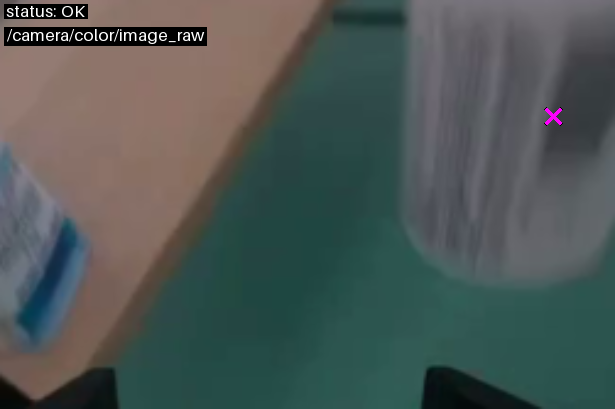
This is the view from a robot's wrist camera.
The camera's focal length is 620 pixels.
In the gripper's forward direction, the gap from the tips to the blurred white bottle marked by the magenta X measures 4.6 cm.
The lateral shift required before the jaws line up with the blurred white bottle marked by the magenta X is 6.5 cm right.
